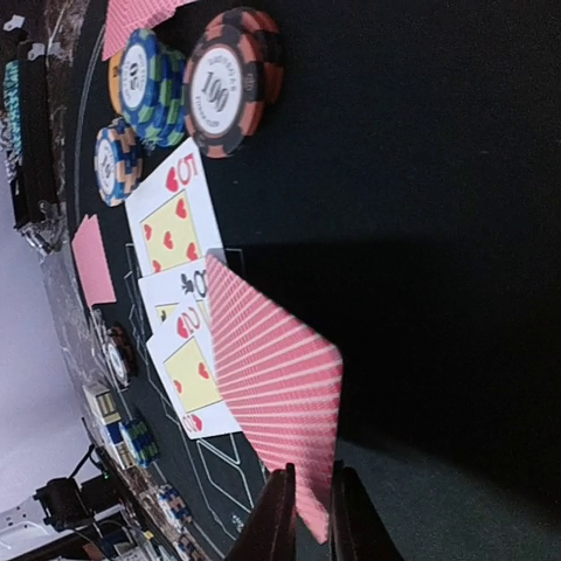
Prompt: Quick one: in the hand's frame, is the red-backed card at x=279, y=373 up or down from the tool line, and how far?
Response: 2.1 cm up.

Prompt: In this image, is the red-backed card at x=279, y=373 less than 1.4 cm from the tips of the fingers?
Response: No.

